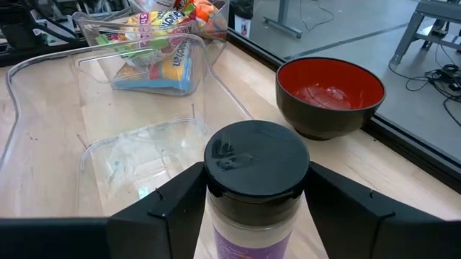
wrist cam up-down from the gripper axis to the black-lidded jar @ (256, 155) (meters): up by 0.01
